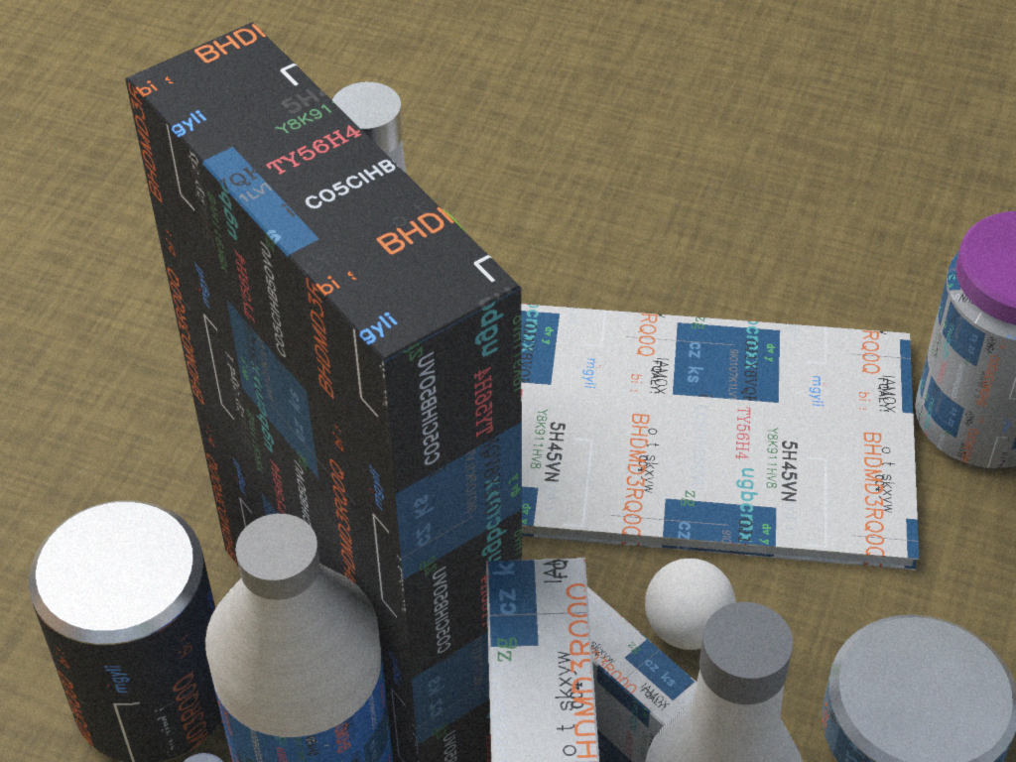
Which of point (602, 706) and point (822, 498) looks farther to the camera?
point (822, 498)

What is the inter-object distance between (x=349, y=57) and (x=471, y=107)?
0.300ft

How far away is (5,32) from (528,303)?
1.344ft

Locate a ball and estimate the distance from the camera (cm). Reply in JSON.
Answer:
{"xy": [686, 600], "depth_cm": 86.0}

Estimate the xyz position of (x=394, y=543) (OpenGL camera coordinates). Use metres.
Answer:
(-0.042, -0.060, -0.687)

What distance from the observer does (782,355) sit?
1.00 m

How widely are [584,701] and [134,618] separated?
0.21 meters

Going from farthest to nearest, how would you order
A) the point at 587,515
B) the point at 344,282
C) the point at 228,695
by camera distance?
1. the point at 587,515
2. the point at 228,695
3. the point at 344,282

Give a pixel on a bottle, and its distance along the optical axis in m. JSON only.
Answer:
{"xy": [297, 655], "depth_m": 0.702}

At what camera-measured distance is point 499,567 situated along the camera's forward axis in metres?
0.70

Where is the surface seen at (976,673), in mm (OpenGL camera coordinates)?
(212, -132, -840)

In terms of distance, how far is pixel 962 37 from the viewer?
1182 millimetres

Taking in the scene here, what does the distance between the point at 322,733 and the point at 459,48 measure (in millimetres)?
571

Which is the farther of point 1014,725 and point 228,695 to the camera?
point 1014,725

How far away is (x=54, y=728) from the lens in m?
0.86

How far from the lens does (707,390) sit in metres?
0.98

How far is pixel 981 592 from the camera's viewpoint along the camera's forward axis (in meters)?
0.91

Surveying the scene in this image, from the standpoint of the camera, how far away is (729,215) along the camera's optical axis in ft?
3.54

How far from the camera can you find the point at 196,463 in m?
0.96
